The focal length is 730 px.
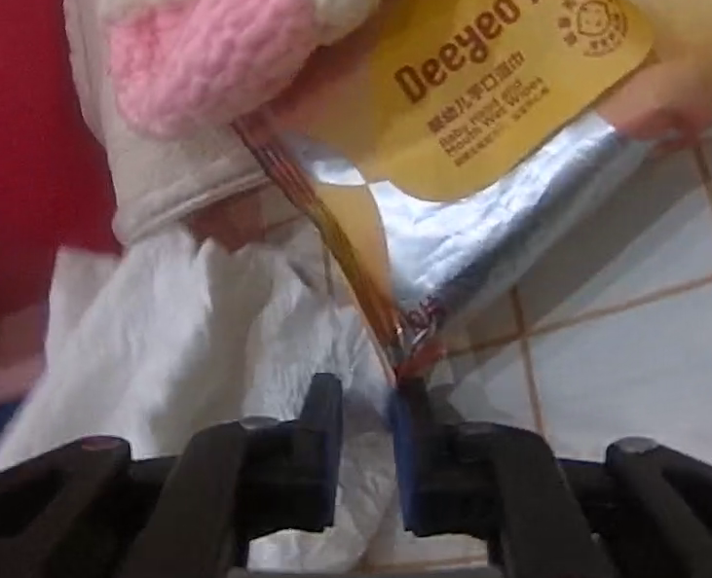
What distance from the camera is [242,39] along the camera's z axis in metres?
0.15

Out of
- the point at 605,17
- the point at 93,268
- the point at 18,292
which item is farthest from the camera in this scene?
the point at 18,292

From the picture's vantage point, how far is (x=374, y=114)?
0.16 metres

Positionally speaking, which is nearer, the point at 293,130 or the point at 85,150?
the point at 293,130

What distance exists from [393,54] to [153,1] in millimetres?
63

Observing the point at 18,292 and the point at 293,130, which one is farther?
the point at 18,292

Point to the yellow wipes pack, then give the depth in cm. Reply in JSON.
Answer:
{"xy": [515, 51], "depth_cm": 14.1}

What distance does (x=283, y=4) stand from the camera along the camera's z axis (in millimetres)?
143

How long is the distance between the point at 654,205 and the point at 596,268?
1.8cm

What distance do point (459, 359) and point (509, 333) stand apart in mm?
14

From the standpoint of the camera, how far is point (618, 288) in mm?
148

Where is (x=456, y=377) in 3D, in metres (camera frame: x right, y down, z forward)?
(0.023, 0.020, 0.166)

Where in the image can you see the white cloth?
(184, 343)

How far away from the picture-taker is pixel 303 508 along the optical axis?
83mm

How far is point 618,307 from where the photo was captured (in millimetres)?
147

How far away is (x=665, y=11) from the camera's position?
0.13 m

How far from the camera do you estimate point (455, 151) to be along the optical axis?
0.15 metres

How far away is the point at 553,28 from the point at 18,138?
0.546ft

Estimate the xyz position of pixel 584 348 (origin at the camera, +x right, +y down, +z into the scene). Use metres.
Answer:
(0.048, 0.013, 0.150)
